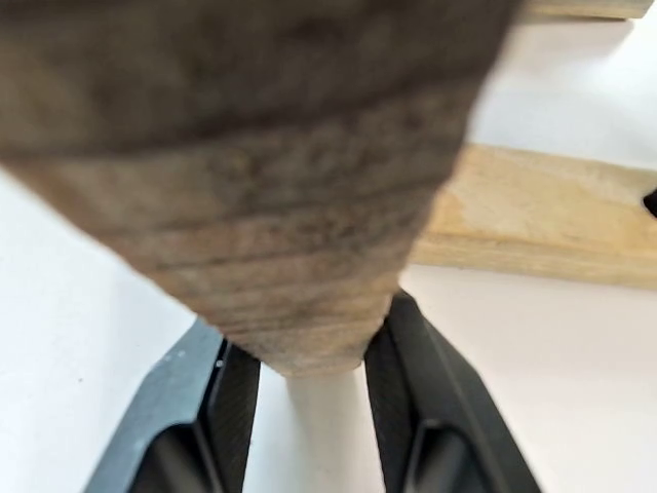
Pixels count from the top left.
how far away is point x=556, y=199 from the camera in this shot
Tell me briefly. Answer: Point x=556, y=199 sits about 11.2 centimeters away.
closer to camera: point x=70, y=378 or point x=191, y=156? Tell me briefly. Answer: Pretty sure it's point x=191, y=156.
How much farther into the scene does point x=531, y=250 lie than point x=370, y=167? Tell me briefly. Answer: by 7.2 centimeters
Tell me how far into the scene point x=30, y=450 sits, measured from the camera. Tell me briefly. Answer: Estimated at 9.1 centimeters.
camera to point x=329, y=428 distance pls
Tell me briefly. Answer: Roughly 9.2 centimeters.
